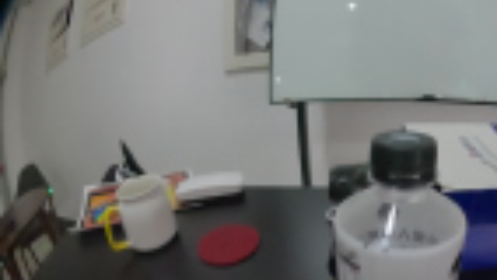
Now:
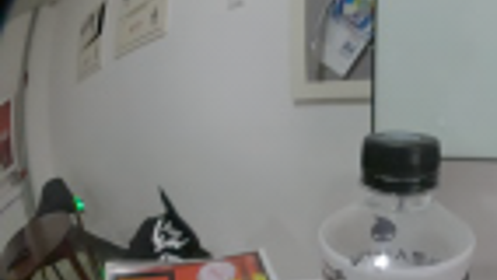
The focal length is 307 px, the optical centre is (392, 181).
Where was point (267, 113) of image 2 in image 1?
[204, 83]
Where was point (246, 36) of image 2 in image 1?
[189, 20]
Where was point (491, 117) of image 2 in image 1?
[358, 68]
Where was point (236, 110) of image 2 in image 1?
[179, 82]
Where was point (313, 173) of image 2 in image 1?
[241, 131]
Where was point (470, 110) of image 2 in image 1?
[341, 63]
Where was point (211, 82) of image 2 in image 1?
[160, 60]
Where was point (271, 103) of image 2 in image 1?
[207, 74]
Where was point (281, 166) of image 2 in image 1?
[216, 127]
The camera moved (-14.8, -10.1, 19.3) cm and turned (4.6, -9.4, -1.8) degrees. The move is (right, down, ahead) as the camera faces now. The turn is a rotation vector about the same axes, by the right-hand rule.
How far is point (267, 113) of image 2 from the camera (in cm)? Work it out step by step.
In image 1: (204, 83)
Lens distortion: too large to triangulate
Estimated depth ≈ 107.6 cm
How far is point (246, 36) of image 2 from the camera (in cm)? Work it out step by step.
In image 1: (189, 20)
Lens distortion: too large to triangulate
Estimated depth ≈ 99.0 cm
